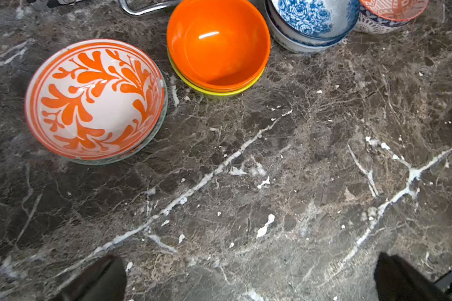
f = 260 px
the yellow bowl @ (205,92) sideways distance from gripper: Left by 4.6 cm
the glossy plain orange bowl @ (218,32) sideways distance from gripper: Left by 3.7 cm
the yellow bowl @ (205,92) approach depth from fingertips: 19.4 cm
Camera frame vertical offset sign from the gripper axis for the glossy plain orange bowl @ (218,32): Up
remaining stroke from fingertips to the glossy plain orange bowl @ (218,32): 26.4 cm
